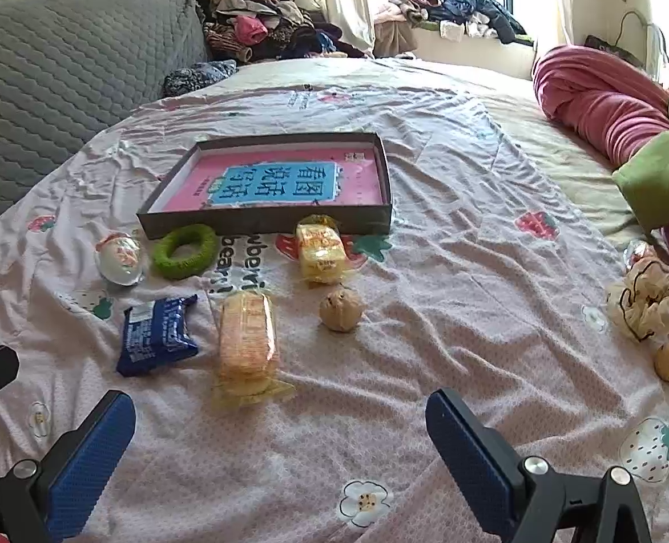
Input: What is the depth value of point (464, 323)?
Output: ~26.2 centimetres
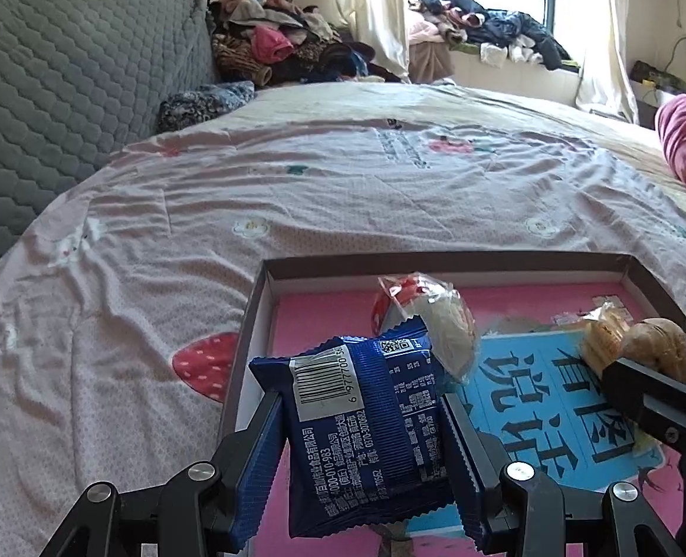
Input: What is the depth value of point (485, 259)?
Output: ~25.0 centimetres
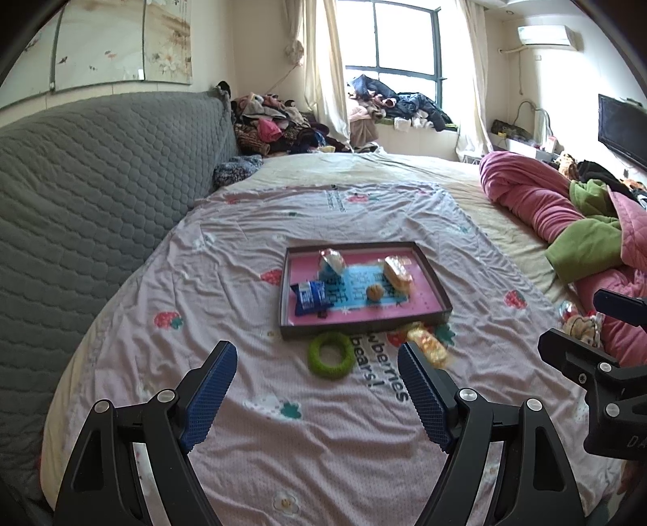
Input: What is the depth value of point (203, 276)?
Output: ~54.5 centimetres
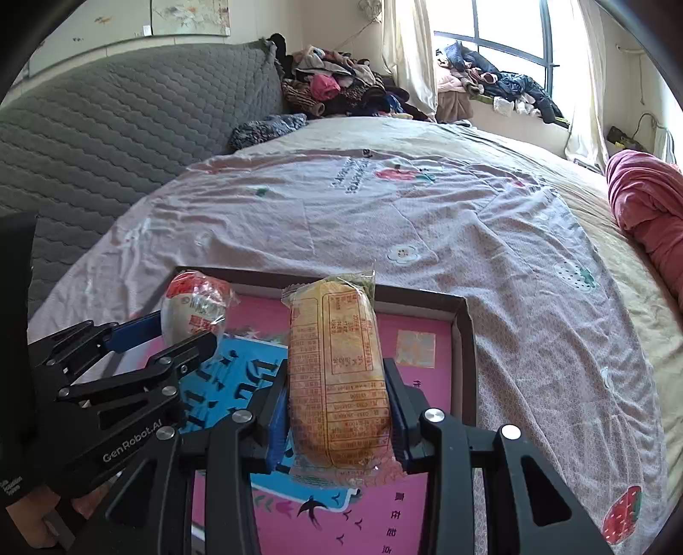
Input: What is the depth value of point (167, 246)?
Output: ~34.5 centimetres
